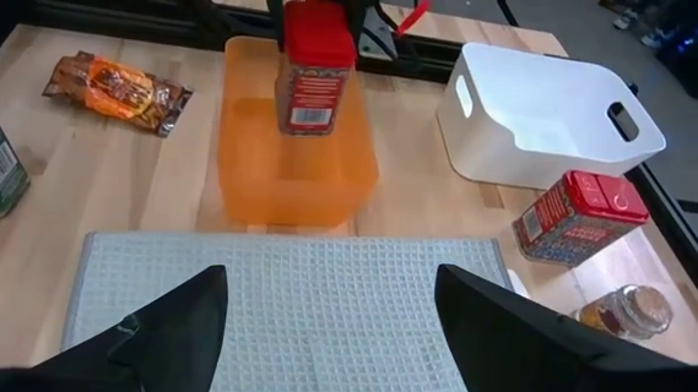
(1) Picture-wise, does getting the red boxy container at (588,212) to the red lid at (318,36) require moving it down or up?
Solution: Up
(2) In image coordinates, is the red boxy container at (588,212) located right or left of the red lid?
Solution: Right
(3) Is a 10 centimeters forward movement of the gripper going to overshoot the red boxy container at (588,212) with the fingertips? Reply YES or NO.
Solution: NO
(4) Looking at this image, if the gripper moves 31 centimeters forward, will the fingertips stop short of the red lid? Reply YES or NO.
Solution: NO
